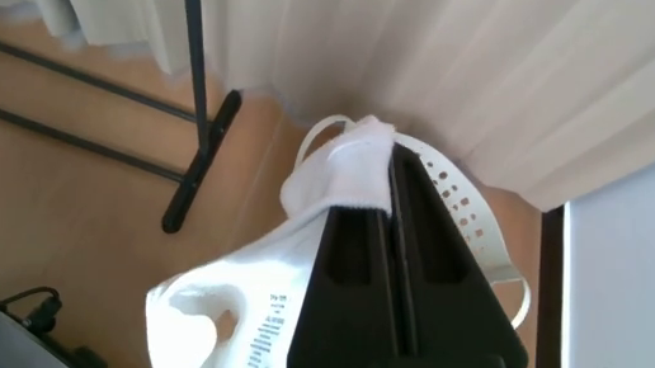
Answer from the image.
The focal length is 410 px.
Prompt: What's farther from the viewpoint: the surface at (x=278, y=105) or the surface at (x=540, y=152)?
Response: the surface at (x=278, y=105)

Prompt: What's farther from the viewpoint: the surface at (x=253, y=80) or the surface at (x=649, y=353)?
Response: the surface at (x=253, y=80)

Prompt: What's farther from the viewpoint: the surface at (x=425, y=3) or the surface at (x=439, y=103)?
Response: the surface at (x=439, y=103)

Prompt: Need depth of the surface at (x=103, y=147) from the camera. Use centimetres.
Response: ~98.6 cm

